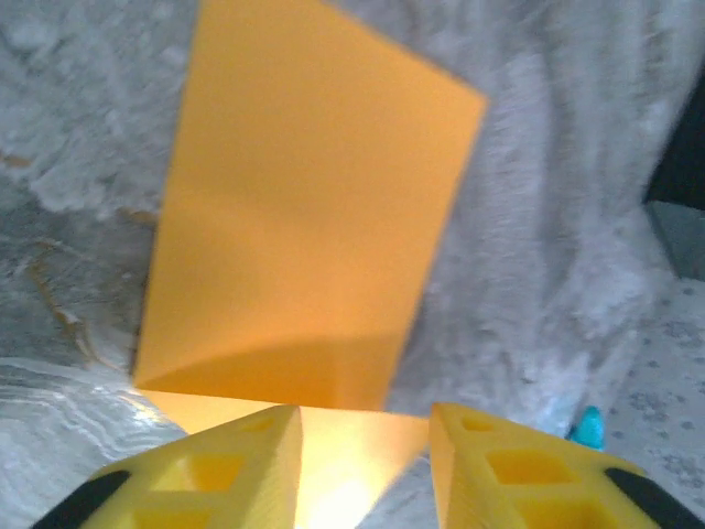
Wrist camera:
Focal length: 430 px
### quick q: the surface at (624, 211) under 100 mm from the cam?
Nope

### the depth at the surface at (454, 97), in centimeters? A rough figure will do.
14 cm

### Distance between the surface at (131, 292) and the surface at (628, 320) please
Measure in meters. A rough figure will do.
0.50 m

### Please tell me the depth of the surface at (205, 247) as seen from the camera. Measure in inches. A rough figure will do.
4 in

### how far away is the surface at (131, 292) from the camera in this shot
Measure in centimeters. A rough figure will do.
9 cm

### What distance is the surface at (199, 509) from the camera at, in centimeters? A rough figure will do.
6 cm

